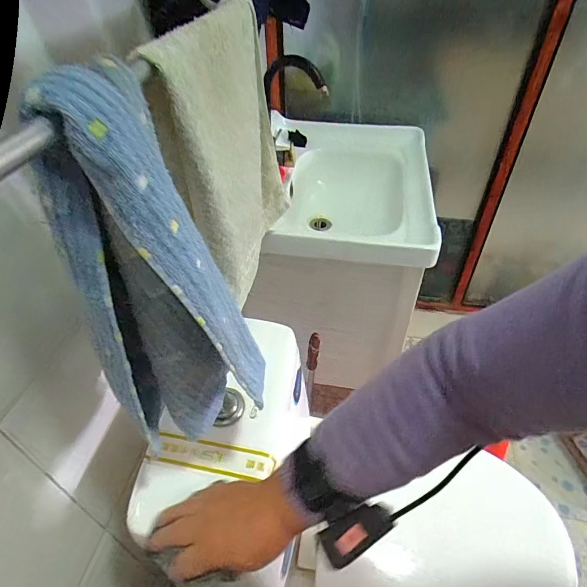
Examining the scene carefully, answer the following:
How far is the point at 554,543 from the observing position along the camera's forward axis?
0.65 m

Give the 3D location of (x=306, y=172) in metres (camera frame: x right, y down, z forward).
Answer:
(0.038, -0.349, 1.134)

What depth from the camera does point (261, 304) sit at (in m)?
0.96

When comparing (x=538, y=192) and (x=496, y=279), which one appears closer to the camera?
(x=538, y=192)

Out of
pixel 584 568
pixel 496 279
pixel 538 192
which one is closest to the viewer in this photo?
pixel 584 568

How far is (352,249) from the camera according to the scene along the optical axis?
755 mm

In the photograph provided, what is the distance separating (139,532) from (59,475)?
0.381ft

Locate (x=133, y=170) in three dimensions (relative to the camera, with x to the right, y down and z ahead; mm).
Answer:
(-98, -75, 241)

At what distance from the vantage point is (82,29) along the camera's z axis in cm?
45.0

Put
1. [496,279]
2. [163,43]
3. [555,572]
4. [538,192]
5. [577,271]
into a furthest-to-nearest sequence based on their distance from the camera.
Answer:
[496,279]
[538,192]
[555,572]
[163,43]
[577,271]

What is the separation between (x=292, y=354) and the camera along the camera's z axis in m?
0.73

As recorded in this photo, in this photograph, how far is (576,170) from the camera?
1.16 metres

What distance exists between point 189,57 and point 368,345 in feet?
2.56

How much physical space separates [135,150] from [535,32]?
3.938ft

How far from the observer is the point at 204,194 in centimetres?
39.2

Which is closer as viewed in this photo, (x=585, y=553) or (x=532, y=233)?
(x=585, y=553)

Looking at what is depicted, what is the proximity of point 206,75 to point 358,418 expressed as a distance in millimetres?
357

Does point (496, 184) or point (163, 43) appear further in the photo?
point (496, 184)

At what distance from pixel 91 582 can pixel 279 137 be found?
1.01 meters

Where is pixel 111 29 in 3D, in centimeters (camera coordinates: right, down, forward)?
(-21.2, -30.8, 45.6)

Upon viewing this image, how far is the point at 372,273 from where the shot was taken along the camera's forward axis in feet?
2.71

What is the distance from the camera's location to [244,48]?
47.0 centimetres

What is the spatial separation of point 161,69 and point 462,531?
0.77 meters
